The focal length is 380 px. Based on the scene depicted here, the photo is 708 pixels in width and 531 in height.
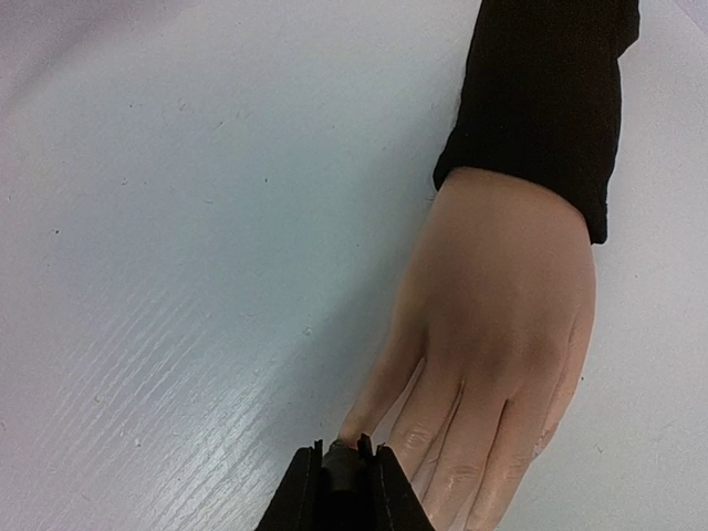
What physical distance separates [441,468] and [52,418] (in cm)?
17.4

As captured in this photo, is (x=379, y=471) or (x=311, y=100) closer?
(x=379, y=471)

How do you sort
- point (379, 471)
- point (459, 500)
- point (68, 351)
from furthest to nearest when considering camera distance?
point (68, 351), point (459, 500), point (379, 471)

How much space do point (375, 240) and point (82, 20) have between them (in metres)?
0.241

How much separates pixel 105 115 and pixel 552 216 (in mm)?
211

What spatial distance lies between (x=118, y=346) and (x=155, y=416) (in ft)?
0.111

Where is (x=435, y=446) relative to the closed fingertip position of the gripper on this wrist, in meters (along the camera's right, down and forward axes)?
(0.030, 0.013, 0.029)

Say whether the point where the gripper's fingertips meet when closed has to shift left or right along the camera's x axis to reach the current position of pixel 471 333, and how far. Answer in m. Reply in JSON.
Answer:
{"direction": "right", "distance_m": 0.039}

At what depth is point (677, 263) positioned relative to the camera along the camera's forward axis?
0.163m

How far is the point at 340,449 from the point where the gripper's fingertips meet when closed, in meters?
0.004

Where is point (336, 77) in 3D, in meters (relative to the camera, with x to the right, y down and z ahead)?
(-0.004, -0.091, 0.169)

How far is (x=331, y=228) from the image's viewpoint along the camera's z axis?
0.510 ft

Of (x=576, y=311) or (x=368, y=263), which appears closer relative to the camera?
(x=576, y=311)

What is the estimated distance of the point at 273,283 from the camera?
15.0cm

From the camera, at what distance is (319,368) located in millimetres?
146

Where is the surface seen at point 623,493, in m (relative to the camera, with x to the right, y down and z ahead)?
(0.148, 0.121, 0.140)

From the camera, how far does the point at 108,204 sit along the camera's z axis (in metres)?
0.153

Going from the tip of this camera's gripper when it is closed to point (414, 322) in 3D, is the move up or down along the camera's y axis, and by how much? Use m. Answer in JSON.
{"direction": "up", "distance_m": 0.032}

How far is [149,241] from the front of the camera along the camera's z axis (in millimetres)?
151

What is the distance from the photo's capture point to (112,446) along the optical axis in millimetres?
134

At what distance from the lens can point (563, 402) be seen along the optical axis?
0.131 m

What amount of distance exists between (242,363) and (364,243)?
0.069 m

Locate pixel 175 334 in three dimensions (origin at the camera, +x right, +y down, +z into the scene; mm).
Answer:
(-70, 28, 145)

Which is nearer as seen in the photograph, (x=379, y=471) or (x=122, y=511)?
(x=379, y=471)

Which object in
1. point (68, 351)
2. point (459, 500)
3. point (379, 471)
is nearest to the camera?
point (379, 471)

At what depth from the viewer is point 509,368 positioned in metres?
0.118

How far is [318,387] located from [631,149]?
8.46 inches
